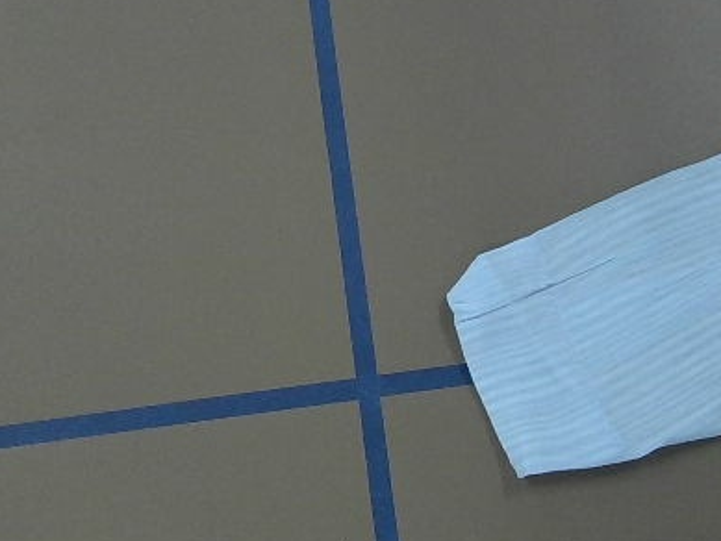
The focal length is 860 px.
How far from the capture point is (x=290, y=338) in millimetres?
396

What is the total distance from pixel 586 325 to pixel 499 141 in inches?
3.83

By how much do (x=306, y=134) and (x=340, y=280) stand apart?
0.074 m

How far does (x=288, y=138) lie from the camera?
41.6cm

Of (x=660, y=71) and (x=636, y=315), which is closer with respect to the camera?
(x=636, y=315)

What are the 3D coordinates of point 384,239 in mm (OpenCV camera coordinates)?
(11, -14, 404)

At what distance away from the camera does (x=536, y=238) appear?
1.316 feet

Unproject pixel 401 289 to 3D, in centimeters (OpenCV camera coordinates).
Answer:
(1.9, 0.9, 39.9)

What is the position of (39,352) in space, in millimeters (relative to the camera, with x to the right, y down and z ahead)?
(-145, 37, 399)

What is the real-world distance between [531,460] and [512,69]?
188 millimetres

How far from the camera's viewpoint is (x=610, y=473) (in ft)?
1.244

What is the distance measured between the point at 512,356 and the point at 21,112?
0.261m

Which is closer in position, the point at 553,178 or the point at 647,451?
the point at 647,451

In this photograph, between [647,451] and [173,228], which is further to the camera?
[173,228]

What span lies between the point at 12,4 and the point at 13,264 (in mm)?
132

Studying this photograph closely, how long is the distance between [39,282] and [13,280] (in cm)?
1.2

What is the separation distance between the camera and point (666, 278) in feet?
1.294

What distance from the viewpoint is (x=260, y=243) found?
15.99 inches

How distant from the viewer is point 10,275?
0.407m

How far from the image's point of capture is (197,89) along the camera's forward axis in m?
0.423

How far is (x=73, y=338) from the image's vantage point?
40.0 centimetres
